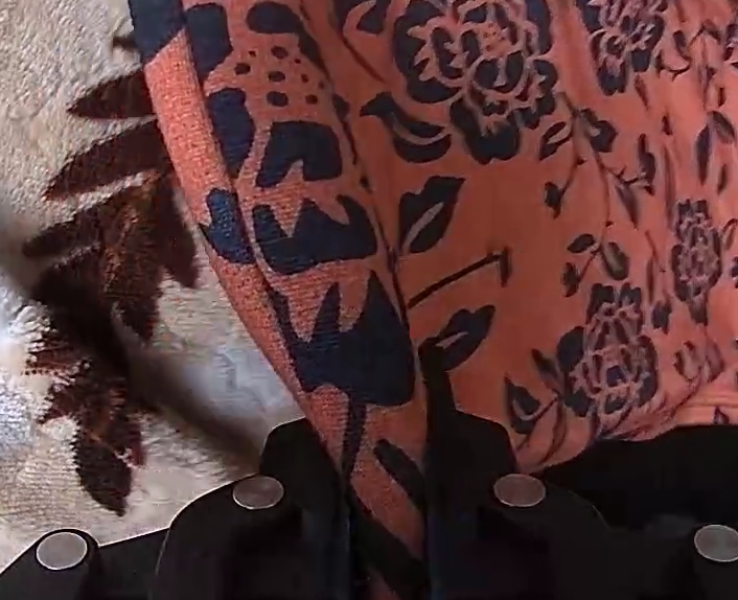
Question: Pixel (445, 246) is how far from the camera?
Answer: 18.4 centimeters.

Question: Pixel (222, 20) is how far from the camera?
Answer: 9.4 centimeters.

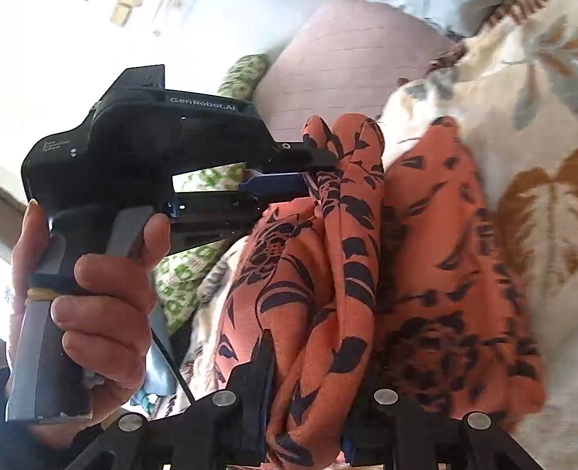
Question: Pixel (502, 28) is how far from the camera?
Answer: 23.8 centimeters.

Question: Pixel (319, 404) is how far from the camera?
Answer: 7.4 centimeters.

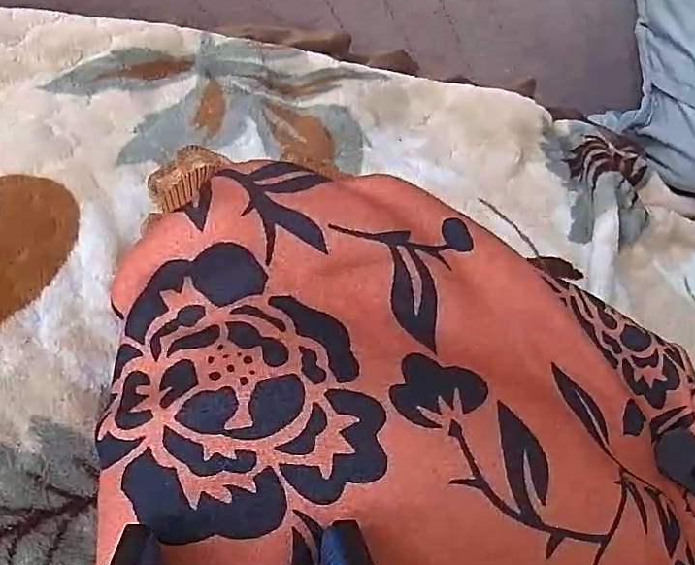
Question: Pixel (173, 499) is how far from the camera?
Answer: 11.5 centimeters.

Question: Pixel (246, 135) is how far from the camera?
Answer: 25.6 centimeters.

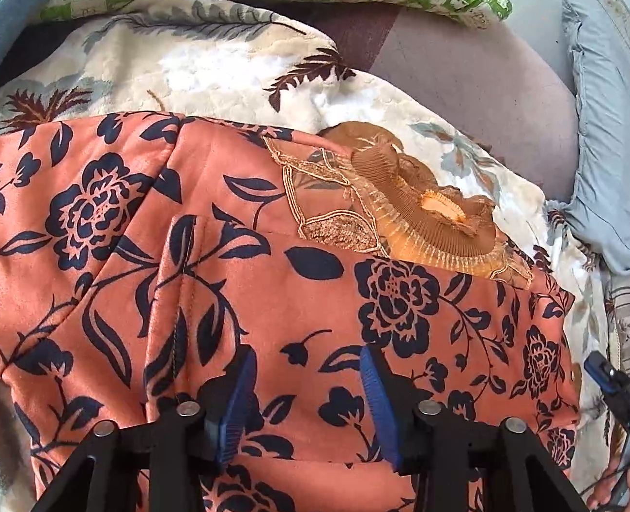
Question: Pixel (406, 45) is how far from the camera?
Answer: 34.8 centimeters.

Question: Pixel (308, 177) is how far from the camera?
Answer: 20.0 centimeters.

